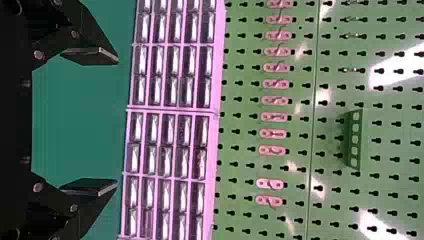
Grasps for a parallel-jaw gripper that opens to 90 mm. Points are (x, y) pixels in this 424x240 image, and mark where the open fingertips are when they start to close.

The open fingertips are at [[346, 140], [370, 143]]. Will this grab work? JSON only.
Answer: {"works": true}

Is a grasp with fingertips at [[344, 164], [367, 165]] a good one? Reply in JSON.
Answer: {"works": false, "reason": "off_balance"}

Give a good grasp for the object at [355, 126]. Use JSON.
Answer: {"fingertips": [[346, 131], [371, 132]]}

